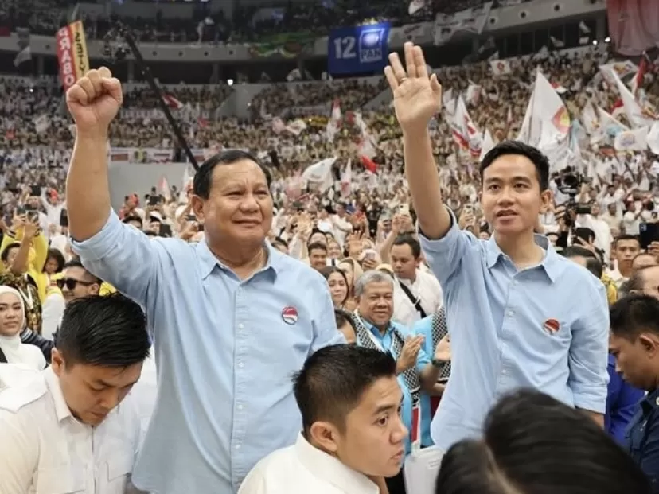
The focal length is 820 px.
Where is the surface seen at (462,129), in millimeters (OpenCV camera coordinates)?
(2508, -2216, 15438)

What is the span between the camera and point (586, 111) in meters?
15.2

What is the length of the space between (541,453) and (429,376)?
124 inches

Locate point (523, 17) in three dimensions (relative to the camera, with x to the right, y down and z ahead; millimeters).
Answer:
(6346, -7506, 26875)

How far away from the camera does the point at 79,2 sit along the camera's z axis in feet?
124

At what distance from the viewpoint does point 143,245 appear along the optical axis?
6.88 ft

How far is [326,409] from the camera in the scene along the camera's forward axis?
1.92 metres

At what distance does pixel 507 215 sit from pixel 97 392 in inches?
49.4

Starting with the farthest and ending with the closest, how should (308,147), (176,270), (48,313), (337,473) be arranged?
1. (308,147)
2. (48,313)
3. (176,270)
4. (337,473)

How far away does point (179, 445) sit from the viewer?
2.11 m

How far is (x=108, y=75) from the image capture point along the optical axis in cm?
202

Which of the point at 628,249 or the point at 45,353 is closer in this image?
the point at 45,353

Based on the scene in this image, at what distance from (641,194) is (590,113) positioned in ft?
7.08

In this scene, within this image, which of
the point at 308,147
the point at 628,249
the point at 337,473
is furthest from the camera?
the point at 308,147

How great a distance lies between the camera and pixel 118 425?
2.18 meters

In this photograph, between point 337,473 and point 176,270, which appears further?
point 176,270

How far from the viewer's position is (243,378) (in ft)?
6.97

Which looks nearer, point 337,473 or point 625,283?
point 337,473

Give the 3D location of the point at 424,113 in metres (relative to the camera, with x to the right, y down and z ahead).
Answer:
(0.26, -0.36, 2.21)

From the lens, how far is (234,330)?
2162 millimetres

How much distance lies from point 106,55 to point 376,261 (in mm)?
5598

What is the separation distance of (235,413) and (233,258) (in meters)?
0.43

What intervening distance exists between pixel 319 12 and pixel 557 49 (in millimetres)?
13563
